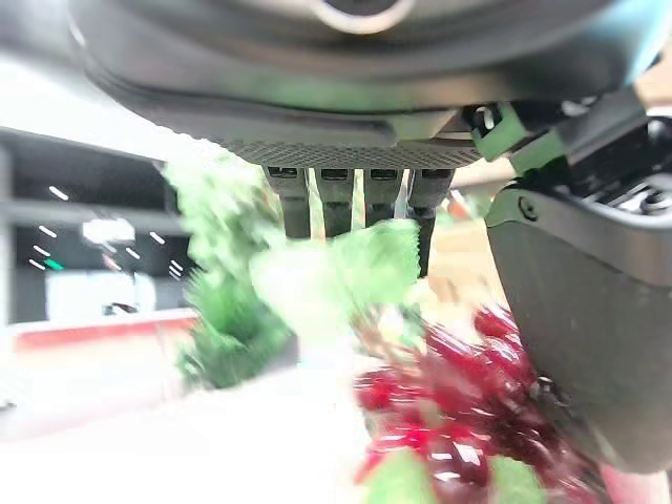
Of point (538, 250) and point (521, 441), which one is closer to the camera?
point (538, 250)

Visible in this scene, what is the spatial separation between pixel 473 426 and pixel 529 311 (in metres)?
0.053

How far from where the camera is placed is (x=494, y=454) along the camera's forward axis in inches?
3.87

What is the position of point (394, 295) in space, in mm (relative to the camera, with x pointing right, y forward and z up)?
(17, 135, -14)

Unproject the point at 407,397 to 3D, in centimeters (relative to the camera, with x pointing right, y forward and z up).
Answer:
(2.2, 12.7, -5.3)

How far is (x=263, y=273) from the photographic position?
0.429 feet

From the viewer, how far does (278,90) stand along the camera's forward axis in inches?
2.12

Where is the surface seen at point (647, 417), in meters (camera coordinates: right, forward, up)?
(0.060, 0.066, -0.032)

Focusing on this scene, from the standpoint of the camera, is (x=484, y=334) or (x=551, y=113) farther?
(x=484, y=334)

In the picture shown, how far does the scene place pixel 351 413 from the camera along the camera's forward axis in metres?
0.205

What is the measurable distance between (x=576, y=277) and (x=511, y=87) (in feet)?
0.117

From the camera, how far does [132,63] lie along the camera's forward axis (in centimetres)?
5.1

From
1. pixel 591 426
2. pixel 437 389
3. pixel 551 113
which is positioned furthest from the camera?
pixel 437 389

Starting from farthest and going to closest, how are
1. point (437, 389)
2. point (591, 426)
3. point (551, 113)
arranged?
point (437, 389)
point (591, 426)
point (551, 113)

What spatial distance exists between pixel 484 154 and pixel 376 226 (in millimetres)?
77

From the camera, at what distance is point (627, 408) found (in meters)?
0.068

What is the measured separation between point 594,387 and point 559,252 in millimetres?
34

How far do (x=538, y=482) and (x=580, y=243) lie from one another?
0.067 m

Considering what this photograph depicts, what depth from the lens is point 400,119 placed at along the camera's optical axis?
61mm

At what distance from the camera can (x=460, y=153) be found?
3.17 inches

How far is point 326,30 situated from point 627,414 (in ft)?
0.302

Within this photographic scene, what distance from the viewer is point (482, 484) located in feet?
0.301

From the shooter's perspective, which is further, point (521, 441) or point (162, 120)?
point (521, 441)
